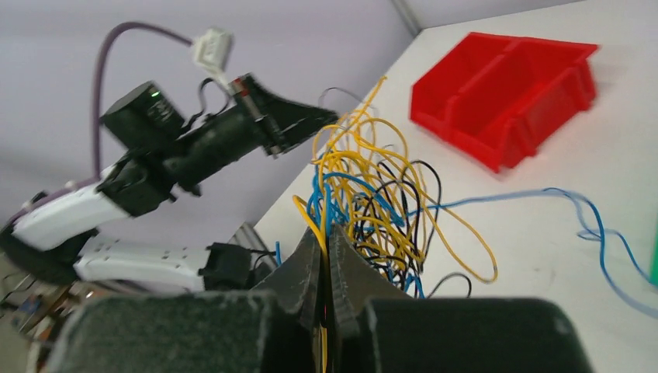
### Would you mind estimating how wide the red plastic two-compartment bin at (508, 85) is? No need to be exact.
25 centimetres or so.

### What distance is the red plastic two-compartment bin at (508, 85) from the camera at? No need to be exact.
It's 51 centimetres away.

